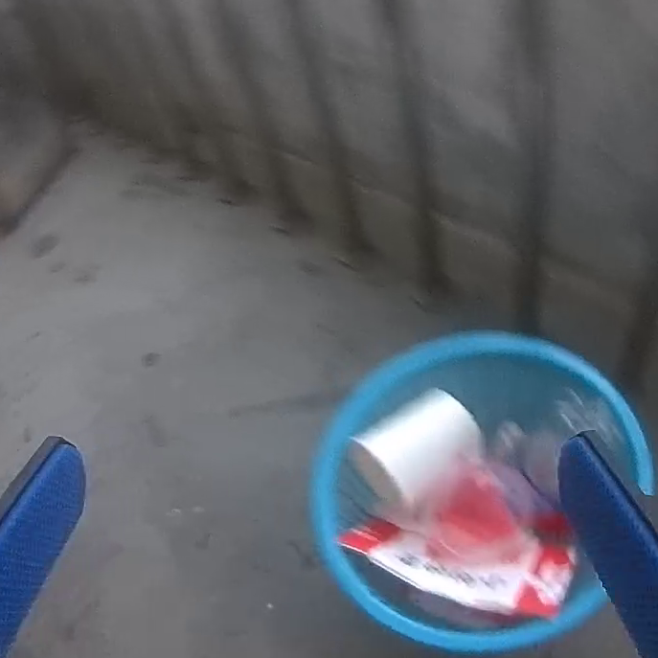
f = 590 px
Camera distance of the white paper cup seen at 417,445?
roughly 41.2 cm
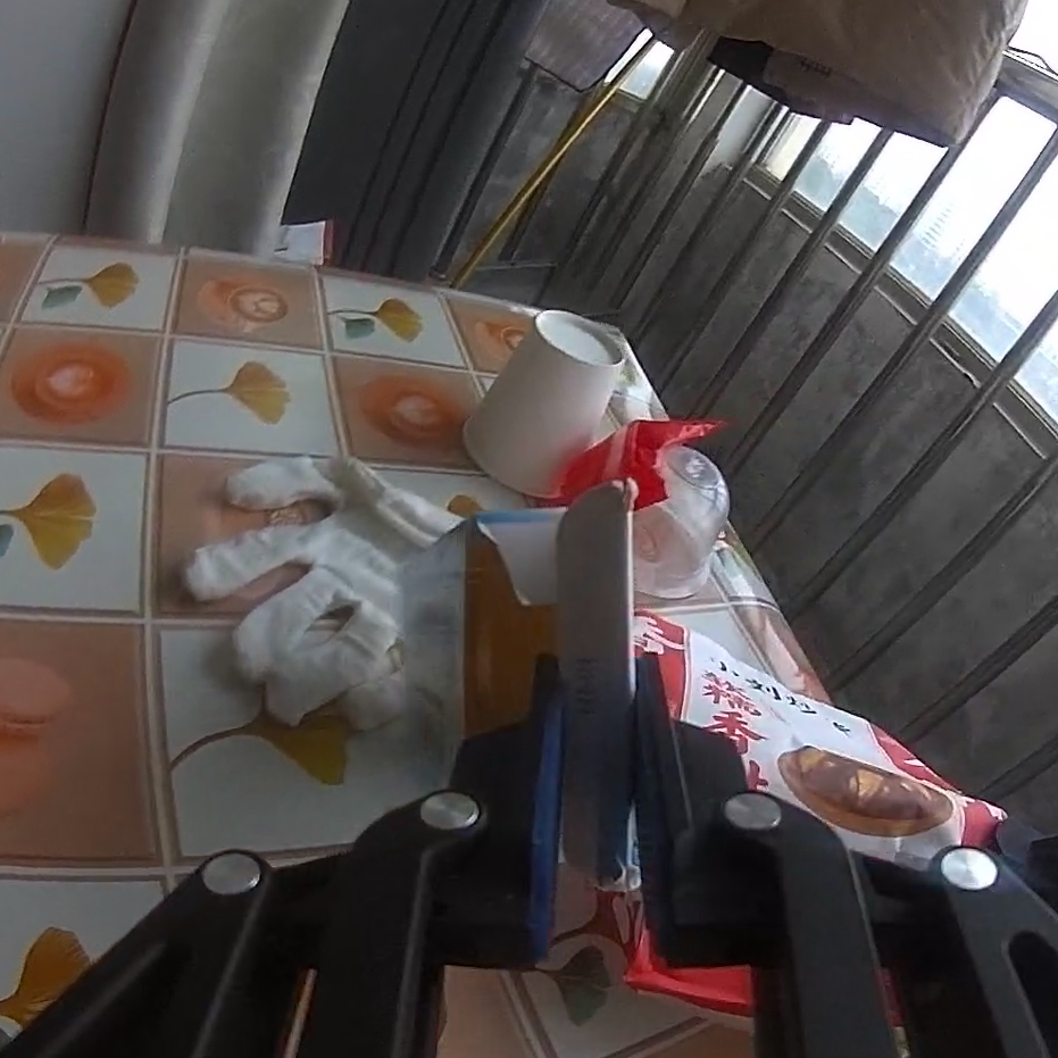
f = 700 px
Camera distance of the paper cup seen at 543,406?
roughly 35.2 cm
